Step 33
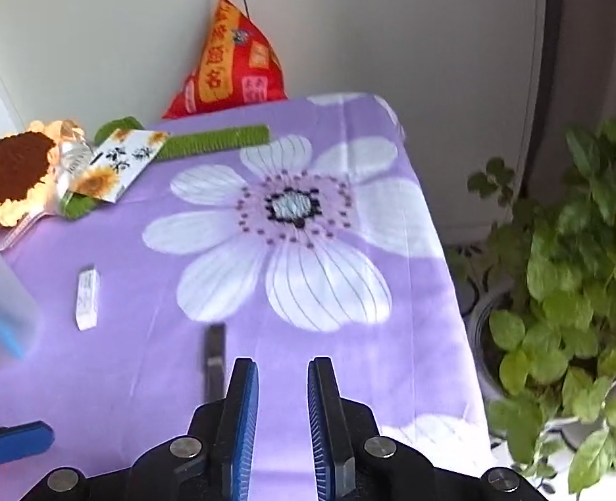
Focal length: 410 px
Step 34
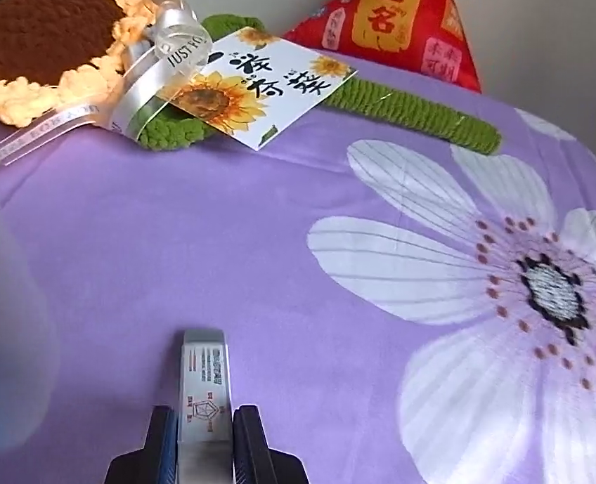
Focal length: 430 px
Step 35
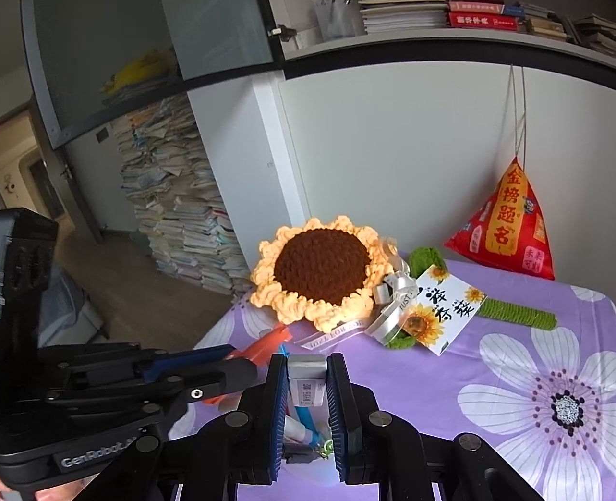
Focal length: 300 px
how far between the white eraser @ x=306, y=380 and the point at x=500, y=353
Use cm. The actual distance between the white eraser @ x=306, y=380 and the point at x=500, y=353 is close to 28.1 cm.
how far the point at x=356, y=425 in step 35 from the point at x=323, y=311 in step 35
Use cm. The straight-line distance between the point at x=356, y=425 in step 35 and the point at x=323, y=311 in step 35 is 27.9 cm.
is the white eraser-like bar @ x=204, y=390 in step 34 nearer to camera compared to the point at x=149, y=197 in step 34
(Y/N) Y
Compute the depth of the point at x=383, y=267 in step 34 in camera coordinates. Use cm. The distance from the camera to the point at x=383, y=267 in step 34 is 19.6 cm.
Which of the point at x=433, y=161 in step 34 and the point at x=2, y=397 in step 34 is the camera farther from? As for the point at x=433, y=161 in step 34 and the point at x=2, y=397 in step 34, the farther away is the point at x=433, y=161 in step 34.
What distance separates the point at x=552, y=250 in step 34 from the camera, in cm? Measured from the camera, the point at x=552, y=250 in step 34 is 22.5 cm away.
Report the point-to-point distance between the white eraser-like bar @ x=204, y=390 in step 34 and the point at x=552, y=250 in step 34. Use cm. The straight-line distance between the white eraser-like bar @ x=204, y=390 in step 34 and the point at x=552, y=250 in step 34 is 21.1 cm.
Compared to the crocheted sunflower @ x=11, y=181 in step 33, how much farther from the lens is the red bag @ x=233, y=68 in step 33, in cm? The front-to-back separation from the crocheted sunflower @ x=11, y=181 in step 33 back to the red bag @ x=233, y=68 in step 33 is 14.7 cm.
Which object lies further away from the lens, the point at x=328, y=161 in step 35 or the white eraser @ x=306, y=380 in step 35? Between the point at x=328, y=161 in step 35 and the white eraser @ x=306, y=380 in step 35, the greater distance from the camera belongs to the point at x=328, y=161 in step 35.
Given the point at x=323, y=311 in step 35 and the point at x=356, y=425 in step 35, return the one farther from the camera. Out of the point at x=323, y=311 in step 35 and the point at x=356, y=425 in step 35, the one further from the camera is the point at x=323, y=311 in step 35.
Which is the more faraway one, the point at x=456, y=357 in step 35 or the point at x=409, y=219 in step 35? When the point at x=456, y=357 in step 35 and the point at x=409, y=219 in step 35 are compared by camera distance, the farther is the point at x=409, y=219 in step 35.
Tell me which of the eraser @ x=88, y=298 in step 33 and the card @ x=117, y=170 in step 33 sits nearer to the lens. From the camera's viewpoint, the closer of the eraser @ x=88, y=298 in step 33 and the card @ x=117, y=170 in step 33 is the eraser.
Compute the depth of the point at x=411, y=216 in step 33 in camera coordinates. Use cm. The point at x=411, y=216 in step 33 lies at roughly 31.6 cm from the camera.
